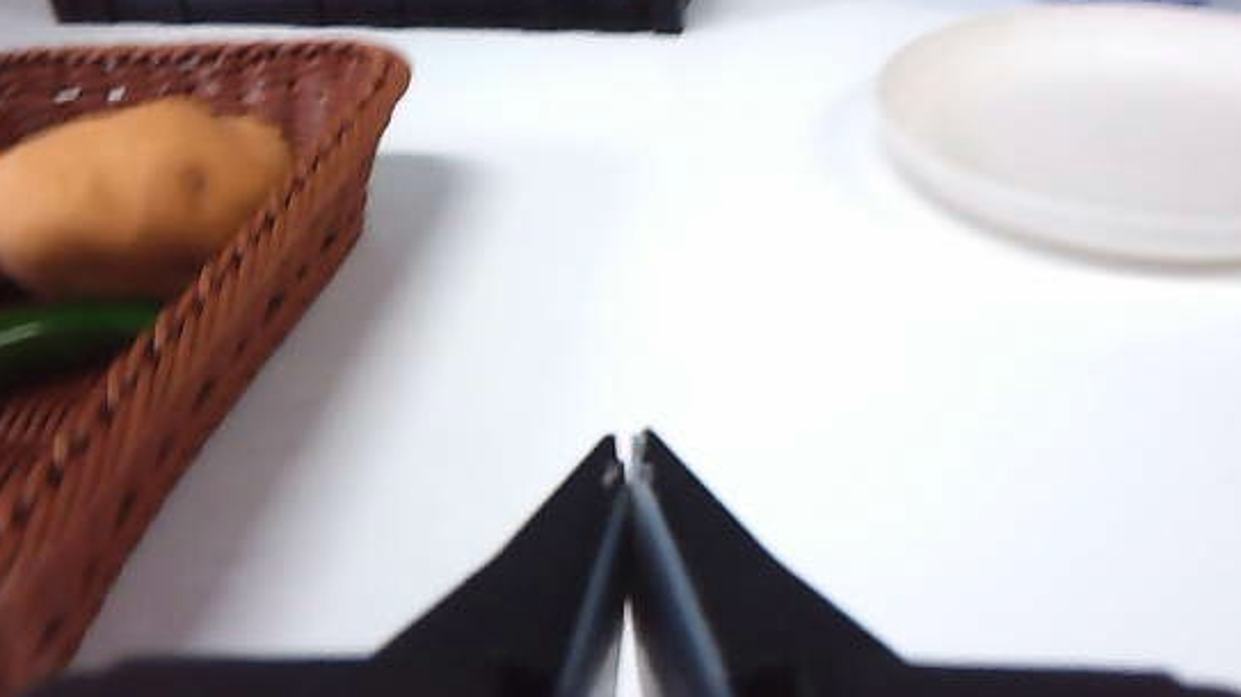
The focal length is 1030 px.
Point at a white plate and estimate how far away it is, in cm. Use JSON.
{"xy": [1153, 133], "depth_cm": 42.8}
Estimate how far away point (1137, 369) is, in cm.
31.4
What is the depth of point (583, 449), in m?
0.303
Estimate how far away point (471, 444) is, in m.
0.308
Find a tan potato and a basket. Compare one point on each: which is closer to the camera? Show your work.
Tan potato: pixel (113, 202), depth ≈ 30.7 cm
Basket: pixel (14, 515), depth ≈ 20.4 cm
Depths: 20.4 < 30.7
Answer: basket
